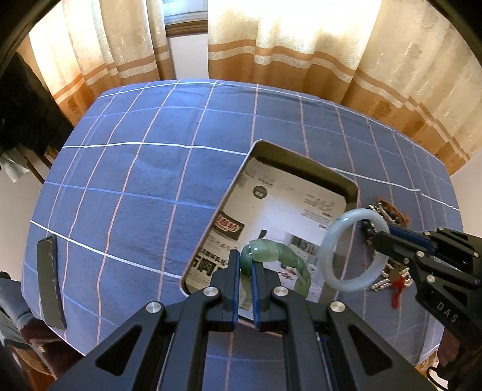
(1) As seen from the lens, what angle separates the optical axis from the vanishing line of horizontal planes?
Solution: 64 deg
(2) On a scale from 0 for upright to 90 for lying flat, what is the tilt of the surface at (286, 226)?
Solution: 88 deg
